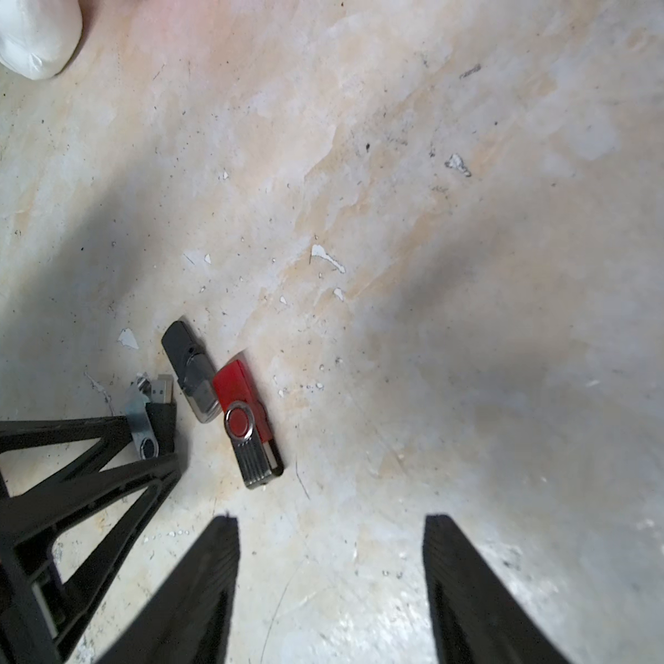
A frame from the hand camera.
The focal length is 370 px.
The gap from the gripper tips to the red drive near 239,391 is around 0.096 m.
